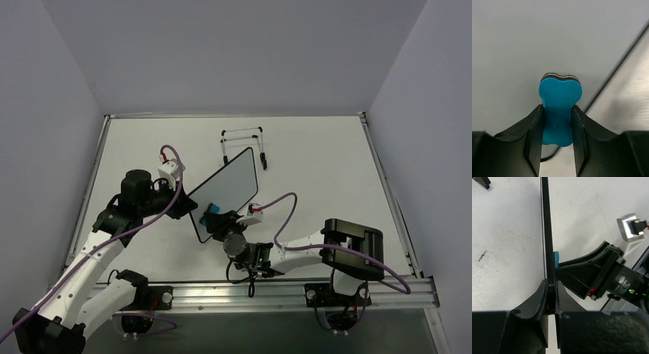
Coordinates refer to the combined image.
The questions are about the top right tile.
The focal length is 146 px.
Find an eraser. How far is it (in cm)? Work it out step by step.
Pixel: (559, 107)
Opposite edges: (554, 144), (561, 75)
Apparent span = √((561 - 554)² + (144 - 75)²) = 69 px
Physical span ≈ 7.0 cm
Depth = focal length × physical span / apparent span = 146 × 7.0 / 69 = 14.8 cm
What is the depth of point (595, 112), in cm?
18.6
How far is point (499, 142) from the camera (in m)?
0.043
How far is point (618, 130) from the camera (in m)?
0.159
